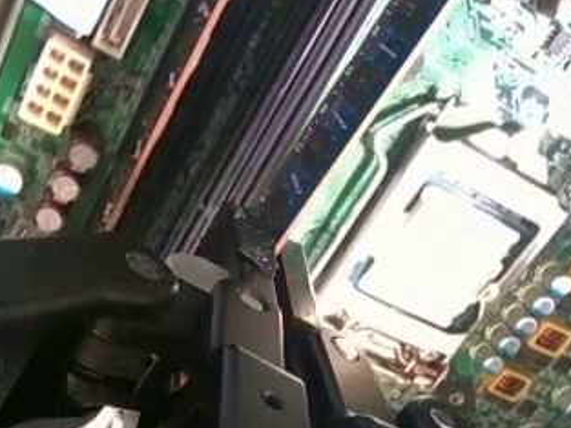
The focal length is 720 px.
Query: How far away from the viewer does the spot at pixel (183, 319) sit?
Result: 113 millimetres
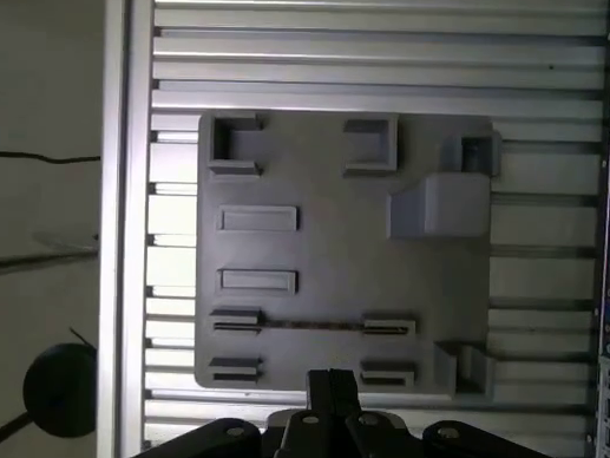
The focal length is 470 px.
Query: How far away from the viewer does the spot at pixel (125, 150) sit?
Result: 358 millimetres
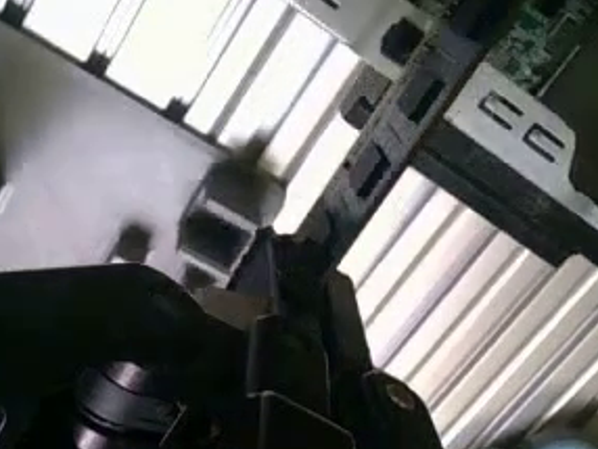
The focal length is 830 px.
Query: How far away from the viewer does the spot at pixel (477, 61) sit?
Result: 146 millimetres
